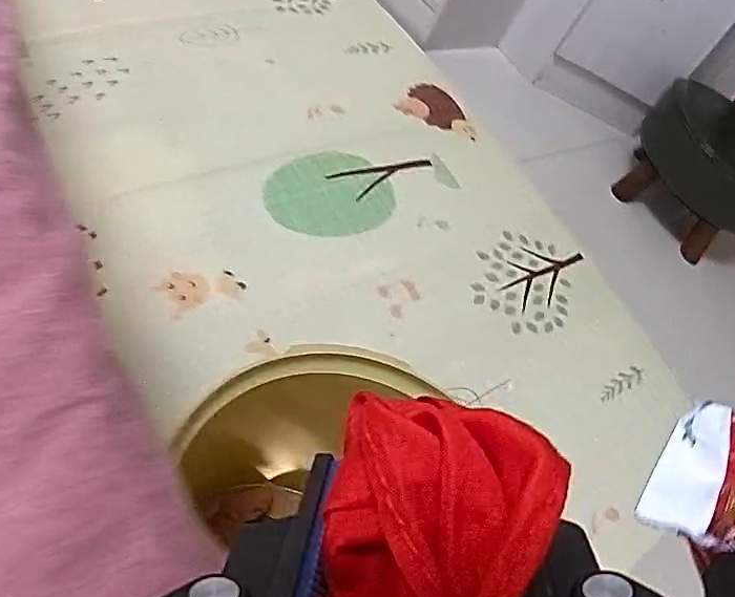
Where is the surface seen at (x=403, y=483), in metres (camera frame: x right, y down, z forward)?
(0.005, 0.025, 0.086)

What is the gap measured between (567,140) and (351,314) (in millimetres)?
703

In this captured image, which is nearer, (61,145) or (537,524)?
(537,524)

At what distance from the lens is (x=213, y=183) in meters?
0.870

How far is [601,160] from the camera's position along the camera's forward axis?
127.4 cm

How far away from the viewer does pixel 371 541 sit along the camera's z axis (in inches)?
3.19

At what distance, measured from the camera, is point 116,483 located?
14.8 cm

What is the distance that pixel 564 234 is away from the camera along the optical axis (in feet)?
3.523

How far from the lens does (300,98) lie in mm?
1027

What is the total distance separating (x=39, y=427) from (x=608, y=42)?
1330 mm

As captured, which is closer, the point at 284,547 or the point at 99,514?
the point at 284,547

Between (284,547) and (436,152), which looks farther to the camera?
(436,152)

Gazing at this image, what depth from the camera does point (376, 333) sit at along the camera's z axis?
32.71 inches

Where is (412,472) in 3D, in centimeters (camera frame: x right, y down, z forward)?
(0.6, 2.4, 8.8)

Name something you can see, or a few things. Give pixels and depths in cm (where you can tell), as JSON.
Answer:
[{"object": "crumpled red plastic bag", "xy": [440, 557], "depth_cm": 7.8}, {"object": "yellow bin", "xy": [240, 426]}]

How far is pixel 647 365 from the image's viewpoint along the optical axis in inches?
38.39

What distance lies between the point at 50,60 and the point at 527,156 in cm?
86.2

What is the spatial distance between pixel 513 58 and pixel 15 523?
4.611ft
